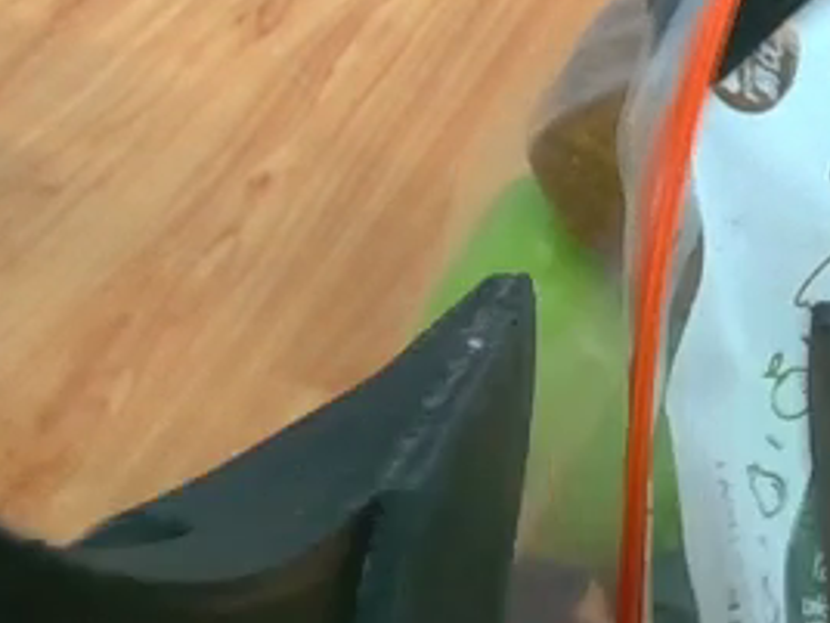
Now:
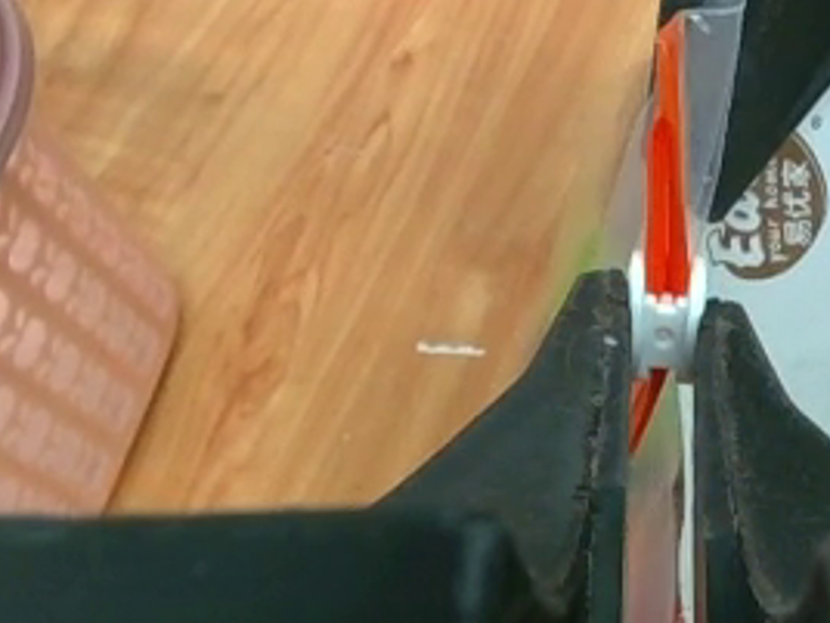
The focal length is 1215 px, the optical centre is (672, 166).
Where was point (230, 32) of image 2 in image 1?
[79, 130]
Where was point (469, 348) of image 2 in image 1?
hidden
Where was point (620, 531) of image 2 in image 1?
on the gripper
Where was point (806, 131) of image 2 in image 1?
moved
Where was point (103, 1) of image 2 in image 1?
out of view
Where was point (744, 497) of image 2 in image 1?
on the gripper
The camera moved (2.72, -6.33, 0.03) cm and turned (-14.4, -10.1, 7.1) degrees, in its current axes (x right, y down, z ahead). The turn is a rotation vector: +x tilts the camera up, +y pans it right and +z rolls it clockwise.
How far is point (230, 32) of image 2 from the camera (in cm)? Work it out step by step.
Match in image 1: (79, 130)
Lens distortion: small
Without the rotation = (79, 130) rotated by (14.4, 10.1, -7.1) degrees = (294, -112)
Parallax in y = -112 - 32 = -144 px
Pixels from centre = -112 - 166 = -278 px
Depth = (focal length * move down - pixels from centre * move ahead) / parallax = (1215 * (-6.33) - (-278) * 0.03) / (-144) = (-7690.95 - (-8.34)) / (-144) = -7682.61 / (-144) = 53.4 cm
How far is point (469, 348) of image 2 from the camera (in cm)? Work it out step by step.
Match in image 1: hidden, so can't triangulate
Estimated depth ≈ 45.4 cm
